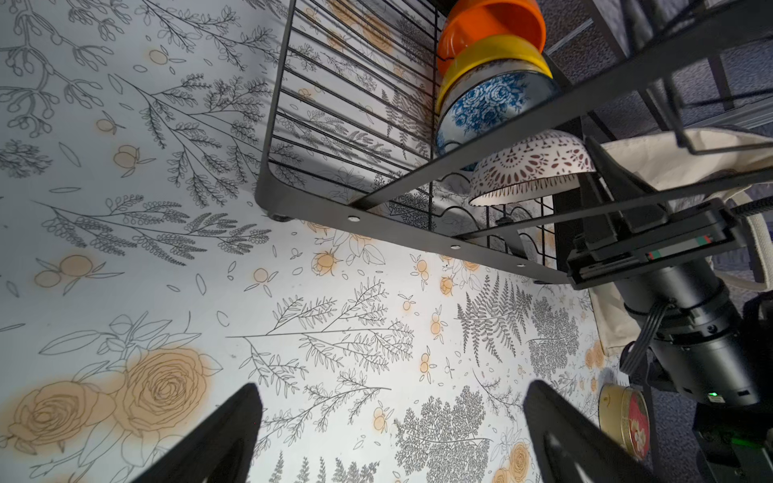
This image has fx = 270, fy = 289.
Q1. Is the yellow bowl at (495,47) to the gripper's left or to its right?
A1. Right

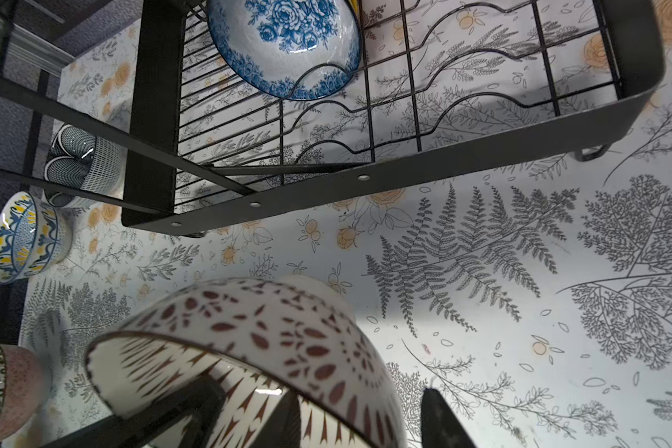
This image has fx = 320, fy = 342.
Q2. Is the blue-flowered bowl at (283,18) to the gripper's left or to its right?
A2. Left

